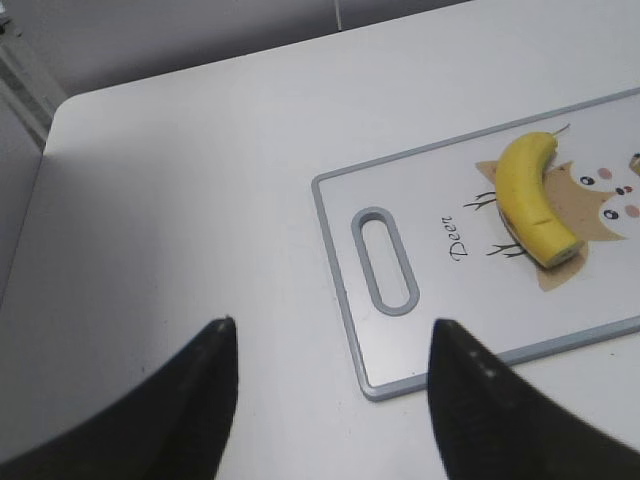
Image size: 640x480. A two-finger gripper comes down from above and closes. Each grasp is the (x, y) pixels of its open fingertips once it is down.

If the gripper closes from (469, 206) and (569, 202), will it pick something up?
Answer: Yes

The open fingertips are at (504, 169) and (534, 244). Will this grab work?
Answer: No

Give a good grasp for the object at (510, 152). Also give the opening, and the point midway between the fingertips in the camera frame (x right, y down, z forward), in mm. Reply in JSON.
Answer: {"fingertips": [[483, 203], [554, 201]], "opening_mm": 58, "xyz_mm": [170, -20, 431]}

